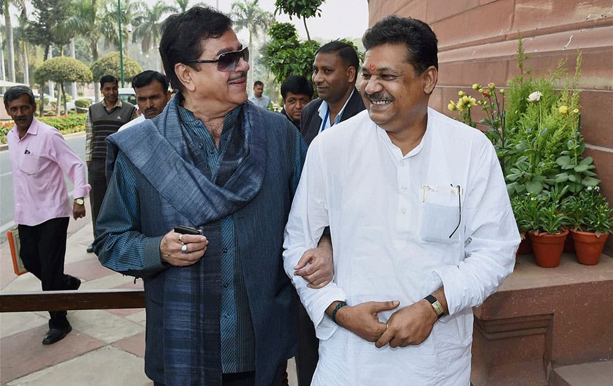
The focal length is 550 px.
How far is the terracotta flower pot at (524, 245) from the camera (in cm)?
329.1
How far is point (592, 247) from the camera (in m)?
3.053
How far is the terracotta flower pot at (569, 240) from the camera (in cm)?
331.6
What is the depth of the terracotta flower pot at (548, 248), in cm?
303.5
